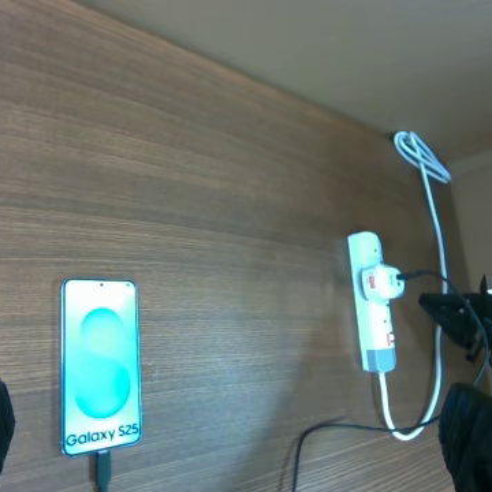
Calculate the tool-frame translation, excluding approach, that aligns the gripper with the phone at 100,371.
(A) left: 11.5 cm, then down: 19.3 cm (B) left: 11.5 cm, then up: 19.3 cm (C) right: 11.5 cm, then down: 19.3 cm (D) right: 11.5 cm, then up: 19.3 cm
(A)
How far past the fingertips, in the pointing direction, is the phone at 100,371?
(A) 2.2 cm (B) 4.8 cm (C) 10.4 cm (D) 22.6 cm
(D)
